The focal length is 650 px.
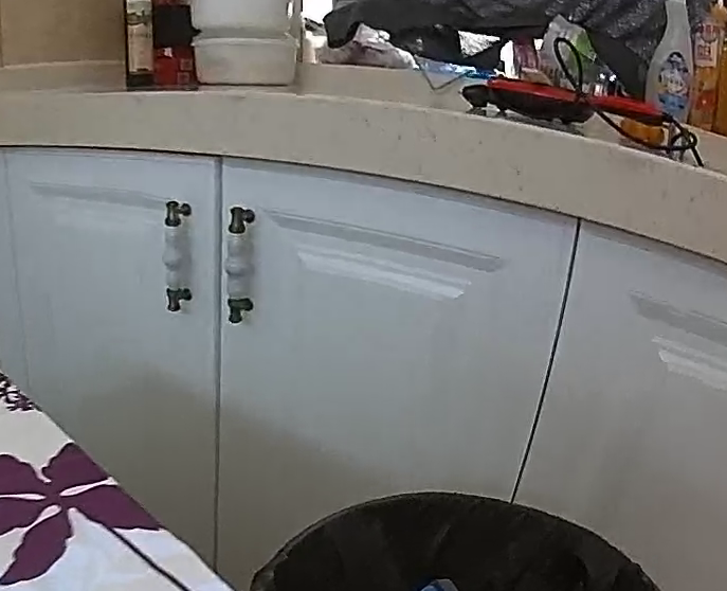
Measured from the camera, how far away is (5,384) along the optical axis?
37.8cm

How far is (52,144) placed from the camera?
68.1 centimetres

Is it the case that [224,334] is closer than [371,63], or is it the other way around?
[224,334]

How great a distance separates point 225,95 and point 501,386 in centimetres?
35.7

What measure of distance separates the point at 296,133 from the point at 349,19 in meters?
0.561

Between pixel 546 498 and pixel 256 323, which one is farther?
pixel 256 323

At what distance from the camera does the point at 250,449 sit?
71.1 centimetres

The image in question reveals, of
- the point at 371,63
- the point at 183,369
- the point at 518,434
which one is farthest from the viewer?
the point at 371,63

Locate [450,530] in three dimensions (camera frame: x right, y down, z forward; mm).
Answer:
(67, 163, 444)

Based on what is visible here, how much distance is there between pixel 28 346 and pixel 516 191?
0.684m

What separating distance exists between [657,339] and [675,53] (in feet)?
2.143

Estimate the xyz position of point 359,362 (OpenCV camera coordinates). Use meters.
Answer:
(-0.004, 0.064, 0.628)

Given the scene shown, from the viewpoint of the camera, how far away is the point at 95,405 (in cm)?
79.6

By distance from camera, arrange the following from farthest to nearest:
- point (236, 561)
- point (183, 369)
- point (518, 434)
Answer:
point (236, 561) → point (183, 369) → point (518, 434)

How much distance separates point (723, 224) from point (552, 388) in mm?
213

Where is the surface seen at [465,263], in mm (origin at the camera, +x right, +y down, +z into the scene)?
(89, -30, 561)

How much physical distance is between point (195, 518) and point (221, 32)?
30.10 inches

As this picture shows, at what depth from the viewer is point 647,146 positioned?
736 millimetres

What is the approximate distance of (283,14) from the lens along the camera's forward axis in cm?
103.4

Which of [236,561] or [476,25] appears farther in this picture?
[476,25]

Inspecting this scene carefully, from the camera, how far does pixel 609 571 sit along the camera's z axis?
39.6cm

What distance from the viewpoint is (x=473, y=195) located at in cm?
53.8

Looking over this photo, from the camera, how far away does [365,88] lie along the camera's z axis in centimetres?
108.7
